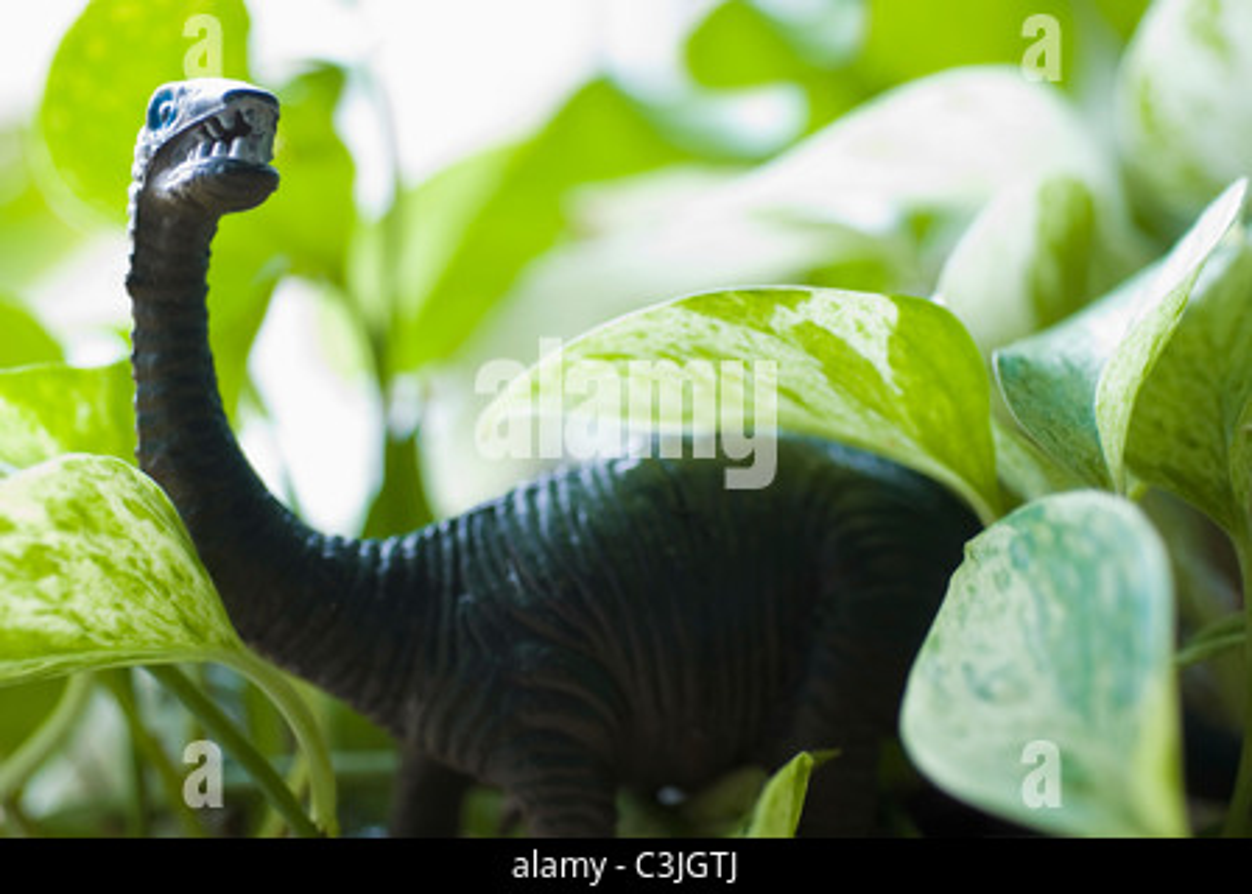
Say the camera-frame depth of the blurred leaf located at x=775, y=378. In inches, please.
7.4 in.
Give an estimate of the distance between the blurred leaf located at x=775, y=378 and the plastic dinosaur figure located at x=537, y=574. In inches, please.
About 1.5 in, straight-line.
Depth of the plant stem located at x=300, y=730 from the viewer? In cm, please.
19.6 cm or so.
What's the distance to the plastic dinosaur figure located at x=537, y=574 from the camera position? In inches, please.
8.1 in from the camera.
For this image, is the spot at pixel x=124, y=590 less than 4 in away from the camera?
no
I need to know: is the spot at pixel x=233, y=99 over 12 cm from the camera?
yes
